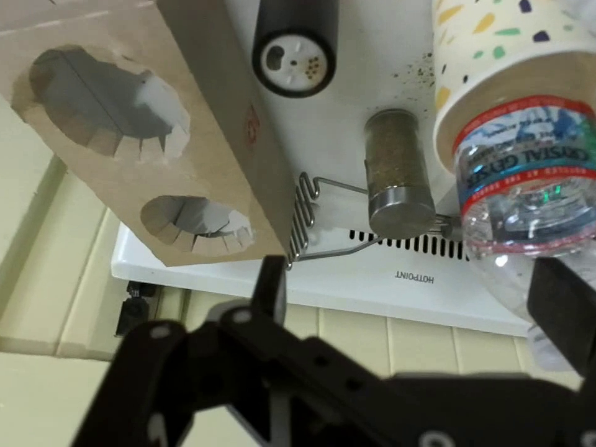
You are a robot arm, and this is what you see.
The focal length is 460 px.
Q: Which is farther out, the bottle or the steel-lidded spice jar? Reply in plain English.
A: The steel-lidded spice jar lies farther out.
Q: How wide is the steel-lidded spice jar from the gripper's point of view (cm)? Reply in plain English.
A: About 4.0 cm.
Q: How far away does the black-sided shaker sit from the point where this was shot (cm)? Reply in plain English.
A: About 20.2 cm from the camera.
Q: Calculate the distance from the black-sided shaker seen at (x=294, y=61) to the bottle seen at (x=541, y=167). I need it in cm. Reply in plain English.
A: Just about 11.1 cm.
